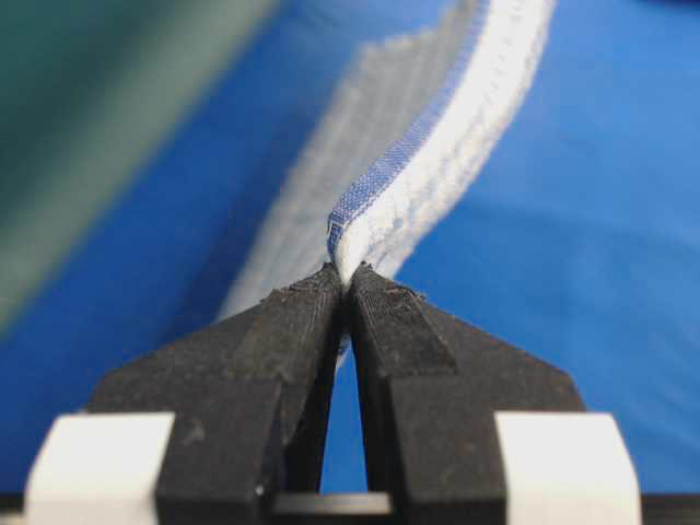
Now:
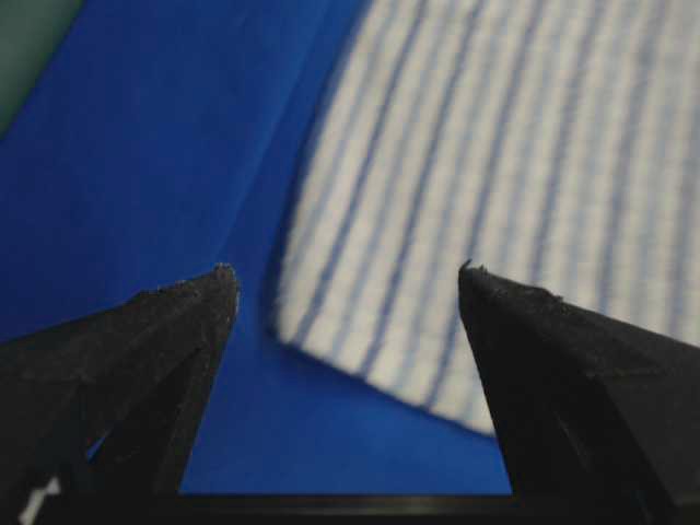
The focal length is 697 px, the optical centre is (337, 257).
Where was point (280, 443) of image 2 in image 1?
out of view
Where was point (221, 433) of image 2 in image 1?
out of view
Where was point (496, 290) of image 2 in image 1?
on the gripper
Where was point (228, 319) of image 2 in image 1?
on the gripper
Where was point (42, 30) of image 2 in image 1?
[46, 262]
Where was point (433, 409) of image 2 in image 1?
out of view
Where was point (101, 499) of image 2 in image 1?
on the gripper
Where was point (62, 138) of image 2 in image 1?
[53, 355]
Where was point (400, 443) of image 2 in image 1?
out of view
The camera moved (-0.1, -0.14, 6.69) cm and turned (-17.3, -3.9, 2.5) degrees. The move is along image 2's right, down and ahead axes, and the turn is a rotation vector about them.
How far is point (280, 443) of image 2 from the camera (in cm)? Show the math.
Same point in image 1: out of view, so can't triangulate
Estimated depth ≈ 27.2 cm
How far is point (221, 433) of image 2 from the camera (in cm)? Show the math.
Same point in image 1: out of view, so can't triangulate
Estimated depth ≈ 27.6 cm
